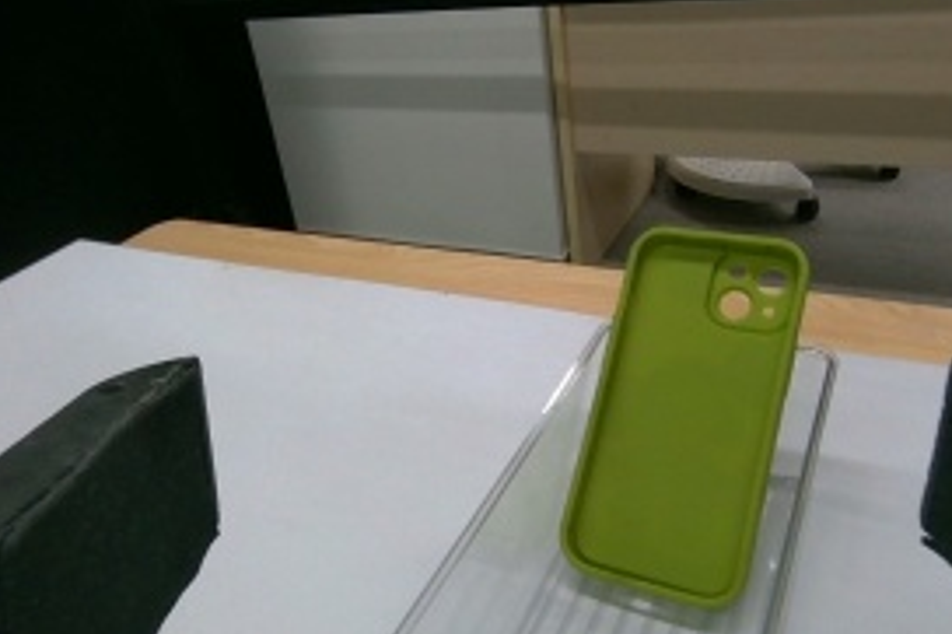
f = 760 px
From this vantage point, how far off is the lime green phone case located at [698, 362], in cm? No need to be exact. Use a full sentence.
Along the camera's viewing axis, the lime green phone case located at [698, 362] is 32 cm out.
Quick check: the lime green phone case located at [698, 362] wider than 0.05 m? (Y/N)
Y.
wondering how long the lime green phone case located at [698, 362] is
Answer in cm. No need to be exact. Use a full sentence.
The longest measurement of the lime green phone case located at [698, 362] is around 15 cm.
